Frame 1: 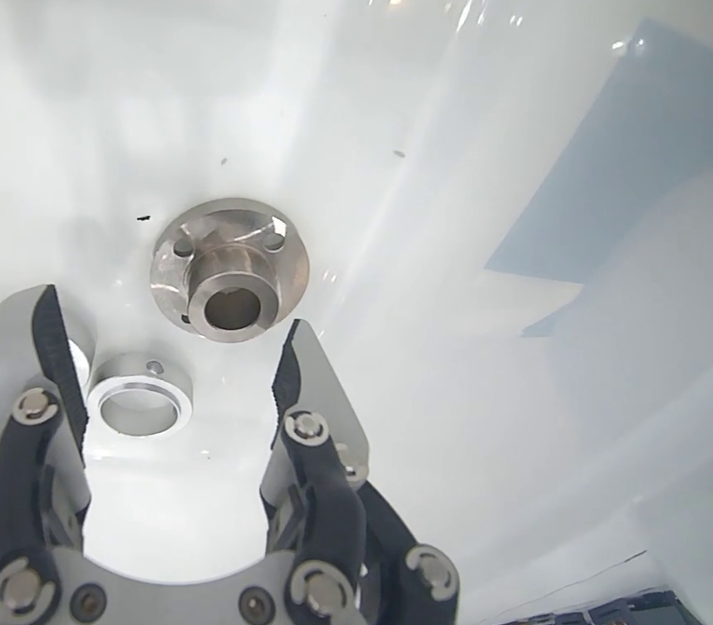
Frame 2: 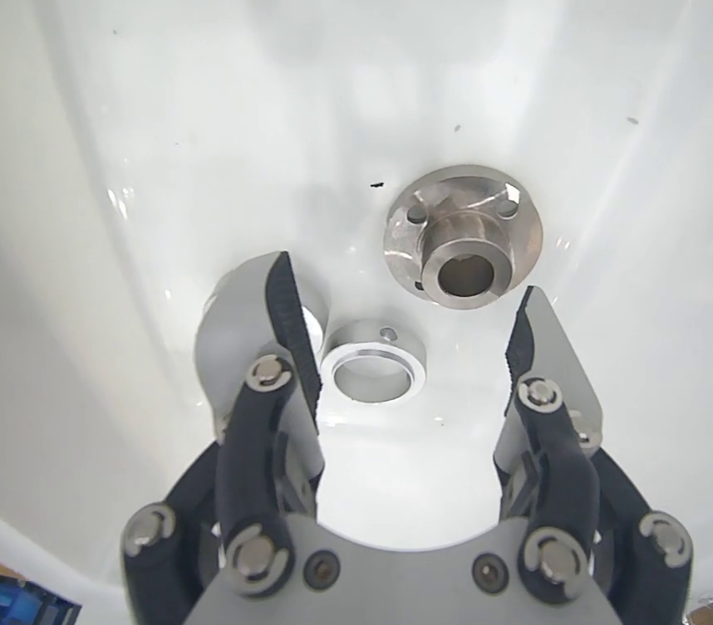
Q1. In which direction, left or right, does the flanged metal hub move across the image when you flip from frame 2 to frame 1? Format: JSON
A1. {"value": "left"}

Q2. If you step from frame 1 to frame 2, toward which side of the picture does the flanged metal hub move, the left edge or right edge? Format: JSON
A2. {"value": "right edge"}

